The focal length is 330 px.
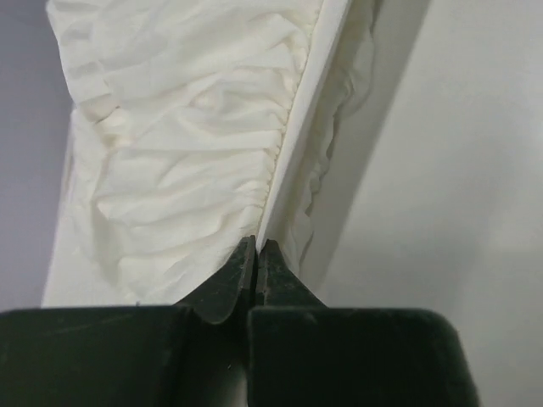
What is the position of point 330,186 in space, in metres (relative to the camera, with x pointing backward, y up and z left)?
(-0.164, 0.010, -0.028)

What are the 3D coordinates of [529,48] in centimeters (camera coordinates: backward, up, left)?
(-11.3, 5.5, -8.8)

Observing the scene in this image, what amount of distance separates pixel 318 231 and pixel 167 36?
15.1 centimetres

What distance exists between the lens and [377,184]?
14.6 cm

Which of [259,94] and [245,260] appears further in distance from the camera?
[259,94]

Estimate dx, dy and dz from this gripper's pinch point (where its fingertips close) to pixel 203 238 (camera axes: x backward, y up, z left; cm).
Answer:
(-3.7, -0.1, 3.4)

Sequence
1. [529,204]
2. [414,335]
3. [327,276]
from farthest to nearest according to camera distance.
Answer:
[327,276] → [529,204] → [414,335]

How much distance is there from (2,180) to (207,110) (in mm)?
350

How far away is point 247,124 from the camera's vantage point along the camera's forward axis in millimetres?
180

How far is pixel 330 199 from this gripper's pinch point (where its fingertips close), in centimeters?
4.1

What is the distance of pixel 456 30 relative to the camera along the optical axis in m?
0.129

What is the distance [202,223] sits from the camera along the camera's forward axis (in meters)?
0.188

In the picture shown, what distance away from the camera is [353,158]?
0.156m

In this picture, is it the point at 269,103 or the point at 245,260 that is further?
the point at 269,103

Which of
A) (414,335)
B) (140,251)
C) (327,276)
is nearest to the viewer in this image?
(414,335)

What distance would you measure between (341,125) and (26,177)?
0.417 metres

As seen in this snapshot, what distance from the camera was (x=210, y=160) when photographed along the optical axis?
0.187 meters

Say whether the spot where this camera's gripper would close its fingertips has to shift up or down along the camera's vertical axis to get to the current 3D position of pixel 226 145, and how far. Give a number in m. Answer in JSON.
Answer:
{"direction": "up", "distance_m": 0.051}

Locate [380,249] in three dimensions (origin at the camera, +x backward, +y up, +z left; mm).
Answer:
(-143, -18, -46)

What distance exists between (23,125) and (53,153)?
4.4 cm

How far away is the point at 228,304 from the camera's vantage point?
7.7 centimetres

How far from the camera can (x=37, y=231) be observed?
1.416ft

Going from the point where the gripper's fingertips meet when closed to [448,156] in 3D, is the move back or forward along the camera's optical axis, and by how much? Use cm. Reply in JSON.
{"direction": "back", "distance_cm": 2.1}

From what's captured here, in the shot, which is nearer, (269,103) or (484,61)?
(484,61)

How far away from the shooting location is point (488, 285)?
117mm

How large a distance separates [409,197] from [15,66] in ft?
1.459

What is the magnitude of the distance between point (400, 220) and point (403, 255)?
0.049 feet
